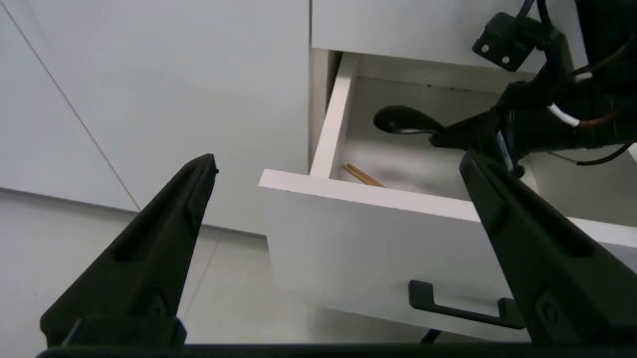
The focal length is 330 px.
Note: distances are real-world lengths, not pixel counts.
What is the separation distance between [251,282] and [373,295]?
0.443 m

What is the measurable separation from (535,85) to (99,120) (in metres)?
0.553

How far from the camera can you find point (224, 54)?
1.180 ft

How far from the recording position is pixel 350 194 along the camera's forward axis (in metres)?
0.217

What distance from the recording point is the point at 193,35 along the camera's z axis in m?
0.350

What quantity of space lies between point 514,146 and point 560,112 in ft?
0.157

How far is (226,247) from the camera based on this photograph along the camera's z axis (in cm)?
73.8

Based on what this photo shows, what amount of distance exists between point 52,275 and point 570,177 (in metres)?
0.957

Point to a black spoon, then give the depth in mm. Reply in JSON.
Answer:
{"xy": [408, 120], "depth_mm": 355}

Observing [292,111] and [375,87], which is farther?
[375,87]

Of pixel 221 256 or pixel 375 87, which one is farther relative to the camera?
pixel 221 256

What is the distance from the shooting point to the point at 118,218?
787 mm

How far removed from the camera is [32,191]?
68.7 centimetres

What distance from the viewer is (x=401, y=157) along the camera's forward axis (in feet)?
1.533

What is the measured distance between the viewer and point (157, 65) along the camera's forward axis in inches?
15.21

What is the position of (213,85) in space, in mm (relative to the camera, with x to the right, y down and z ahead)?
(-127, -119, 393)

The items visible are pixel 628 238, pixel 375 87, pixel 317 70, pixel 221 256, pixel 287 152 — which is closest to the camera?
pixel 628 238

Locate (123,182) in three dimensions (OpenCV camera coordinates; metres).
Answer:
(-0.357, -0.001, 0.593)
